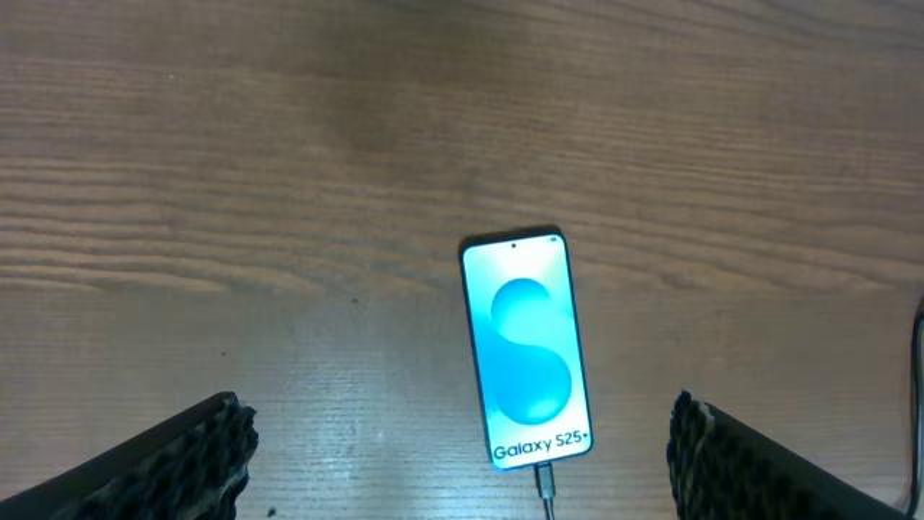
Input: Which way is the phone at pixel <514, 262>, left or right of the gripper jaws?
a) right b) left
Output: a)
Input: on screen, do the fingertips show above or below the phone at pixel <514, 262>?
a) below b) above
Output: a)
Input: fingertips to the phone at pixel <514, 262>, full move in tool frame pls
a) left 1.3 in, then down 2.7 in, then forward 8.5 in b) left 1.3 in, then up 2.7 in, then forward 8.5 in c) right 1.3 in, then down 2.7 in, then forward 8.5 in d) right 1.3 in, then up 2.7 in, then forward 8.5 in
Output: c)
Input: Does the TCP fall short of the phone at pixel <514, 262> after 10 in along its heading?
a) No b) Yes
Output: a)
